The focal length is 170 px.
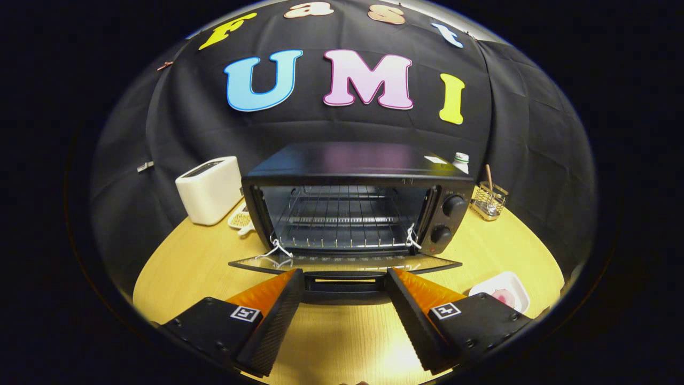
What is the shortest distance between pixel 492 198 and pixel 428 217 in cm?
38.2

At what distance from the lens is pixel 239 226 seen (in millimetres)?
385

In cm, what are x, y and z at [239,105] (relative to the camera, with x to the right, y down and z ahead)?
(-40.6, -41.0, 47.5)

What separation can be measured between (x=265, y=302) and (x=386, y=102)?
0.716 metres

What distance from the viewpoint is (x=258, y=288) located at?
97mm

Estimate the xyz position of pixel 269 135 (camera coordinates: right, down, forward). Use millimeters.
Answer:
(-290, -274, 568)

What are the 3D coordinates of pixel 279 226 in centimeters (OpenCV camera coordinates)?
(-12.1, 5.5, 29.5)

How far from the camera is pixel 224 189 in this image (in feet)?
1.418

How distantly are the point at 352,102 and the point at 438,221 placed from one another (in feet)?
1.809

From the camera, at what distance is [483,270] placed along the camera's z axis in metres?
0.252

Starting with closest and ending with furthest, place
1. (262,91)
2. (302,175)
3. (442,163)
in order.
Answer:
(302,175) → (442,163) → (262,91)

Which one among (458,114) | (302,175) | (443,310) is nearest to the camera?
(443,310)

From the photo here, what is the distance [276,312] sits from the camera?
0.236 feet

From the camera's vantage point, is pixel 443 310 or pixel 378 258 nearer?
pixel 443 310

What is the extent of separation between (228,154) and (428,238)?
74.1 cm

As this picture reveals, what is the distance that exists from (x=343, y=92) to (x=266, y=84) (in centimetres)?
29.3

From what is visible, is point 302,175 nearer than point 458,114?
Yes

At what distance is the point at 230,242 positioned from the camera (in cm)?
35.2

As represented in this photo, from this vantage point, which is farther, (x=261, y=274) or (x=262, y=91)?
(x=262, y=91)

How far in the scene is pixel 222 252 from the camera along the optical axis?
0.321m

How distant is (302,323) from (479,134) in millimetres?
1091

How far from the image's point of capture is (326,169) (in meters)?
0.220

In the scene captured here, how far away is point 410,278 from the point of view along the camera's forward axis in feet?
0.385
